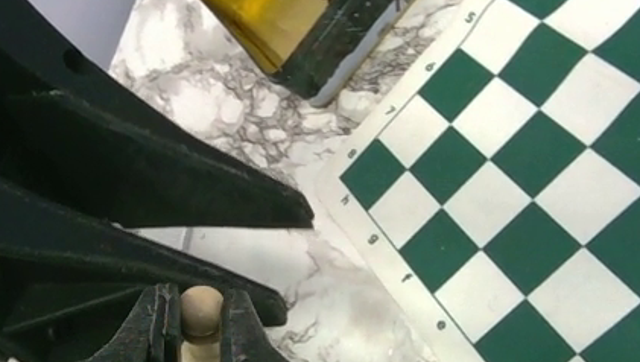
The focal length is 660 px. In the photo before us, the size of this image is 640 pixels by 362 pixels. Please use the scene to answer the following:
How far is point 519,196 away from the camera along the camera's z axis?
37.0cm

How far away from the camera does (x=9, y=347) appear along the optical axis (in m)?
0.18

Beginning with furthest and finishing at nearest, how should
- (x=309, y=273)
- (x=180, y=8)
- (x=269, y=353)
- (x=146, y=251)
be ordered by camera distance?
(x=180, y=8) → (x=309, y=273) → (x=146, y=251) → (x=269, y=353)

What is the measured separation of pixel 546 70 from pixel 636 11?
49 millimetres

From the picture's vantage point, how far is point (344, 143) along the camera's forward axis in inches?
18.27

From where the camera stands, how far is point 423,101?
43.4 centimetres

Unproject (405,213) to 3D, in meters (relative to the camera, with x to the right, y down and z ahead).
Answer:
(0.050, 0.020, 0.412)

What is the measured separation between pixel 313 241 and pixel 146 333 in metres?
0.35

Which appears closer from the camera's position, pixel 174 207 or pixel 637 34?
pixel 174 207

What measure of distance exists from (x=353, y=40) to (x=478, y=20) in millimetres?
82

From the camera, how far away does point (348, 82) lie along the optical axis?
1.589 feet

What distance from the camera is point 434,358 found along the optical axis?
0.37 meters

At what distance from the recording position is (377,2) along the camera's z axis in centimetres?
45.5

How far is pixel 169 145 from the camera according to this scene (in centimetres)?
18.2

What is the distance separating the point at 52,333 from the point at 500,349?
9.28 inches

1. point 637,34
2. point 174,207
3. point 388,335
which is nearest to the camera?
point 174,207

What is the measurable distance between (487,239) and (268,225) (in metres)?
0.20

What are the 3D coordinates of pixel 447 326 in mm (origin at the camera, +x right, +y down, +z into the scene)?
(68, 79, 368)

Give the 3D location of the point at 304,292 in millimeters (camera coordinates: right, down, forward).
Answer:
(-11, 75, 440)

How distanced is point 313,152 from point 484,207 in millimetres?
143

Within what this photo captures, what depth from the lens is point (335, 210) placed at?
0.45 m

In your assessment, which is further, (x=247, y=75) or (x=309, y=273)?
(x=247, y=75)
